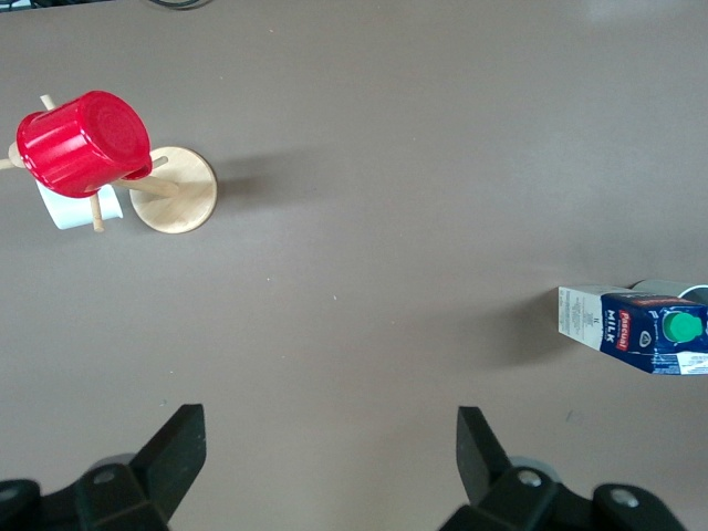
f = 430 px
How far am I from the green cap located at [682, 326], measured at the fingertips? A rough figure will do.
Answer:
~45 cm
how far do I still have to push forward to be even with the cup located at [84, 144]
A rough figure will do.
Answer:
~17 cm
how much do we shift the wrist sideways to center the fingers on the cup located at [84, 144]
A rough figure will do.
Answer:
20 cm left
